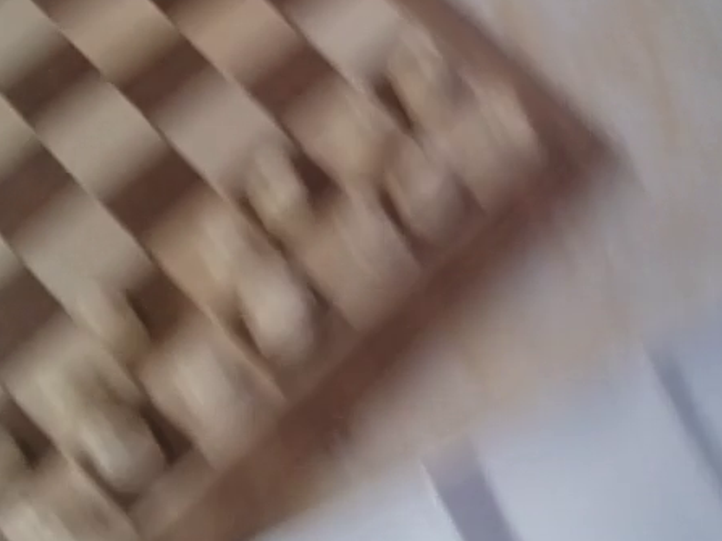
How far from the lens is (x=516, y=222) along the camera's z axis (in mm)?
271

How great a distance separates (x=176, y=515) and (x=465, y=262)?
0.120m

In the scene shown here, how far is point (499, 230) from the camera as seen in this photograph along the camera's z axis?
0.270 meters

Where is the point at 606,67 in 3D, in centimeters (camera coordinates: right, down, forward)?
(10.0, -8.2, 32.0)

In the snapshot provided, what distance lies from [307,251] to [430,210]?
0.043m

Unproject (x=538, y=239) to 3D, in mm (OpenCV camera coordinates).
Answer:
(59, -10, 271)

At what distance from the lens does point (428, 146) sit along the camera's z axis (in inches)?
10.83

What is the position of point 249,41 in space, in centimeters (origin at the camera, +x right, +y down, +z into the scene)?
(-3.9, -8.0, 27.9)

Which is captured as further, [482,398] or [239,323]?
[482,398]

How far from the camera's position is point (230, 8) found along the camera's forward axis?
0.925ft

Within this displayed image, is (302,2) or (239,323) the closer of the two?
(239,323)

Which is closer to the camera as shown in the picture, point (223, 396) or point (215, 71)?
point (223, 396)

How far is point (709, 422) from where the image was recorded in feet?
0.931

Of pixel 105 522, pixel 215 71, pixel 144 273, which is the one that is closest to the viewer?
pixel 105 522

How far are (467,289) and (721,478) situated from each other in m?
0.119

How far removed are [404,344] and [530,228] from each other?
0.059 metres

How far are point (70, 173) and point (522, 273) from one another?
0.523ft

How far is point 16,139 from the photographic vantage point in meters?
0.262

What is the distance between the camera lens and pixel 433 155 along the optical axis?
0.274 metres

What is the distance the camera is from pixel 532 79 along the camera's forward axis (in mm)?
286

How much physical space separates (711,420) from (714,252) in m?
0.065

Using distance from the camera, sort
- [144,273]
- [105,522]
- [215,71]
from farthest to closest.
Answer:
1. [215,71]
2. [144,273]
3. [105,522]

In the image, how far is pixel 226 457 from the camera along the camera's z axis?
0.243 metres
